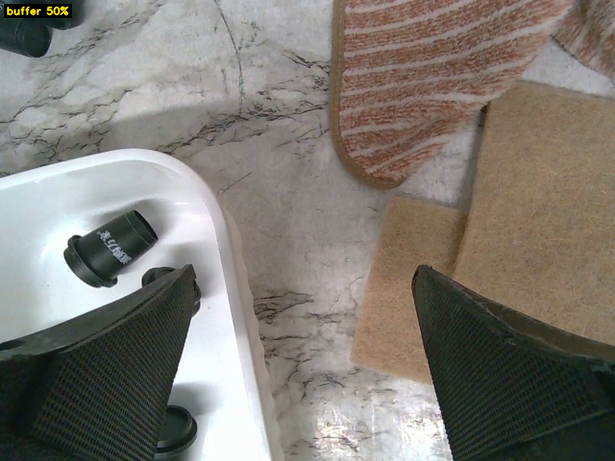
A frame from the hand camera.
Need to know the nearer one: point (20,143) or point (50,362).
point (50,362)

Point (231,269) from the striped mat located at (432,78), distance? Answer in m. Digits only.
0.149

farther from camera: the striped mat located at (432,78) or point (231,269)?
striped mat located at (432,78)

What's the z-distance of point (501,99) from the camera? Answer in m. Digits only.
0.213

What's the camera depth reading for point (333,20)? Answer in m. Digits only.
0.235

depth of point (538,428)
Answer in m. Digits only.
0.070

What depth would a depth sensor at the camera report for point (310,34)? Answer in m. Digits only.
0.238

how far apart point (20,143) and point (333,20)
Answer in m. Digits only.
0.225

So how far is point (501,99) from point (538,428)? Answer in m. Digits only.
0.193

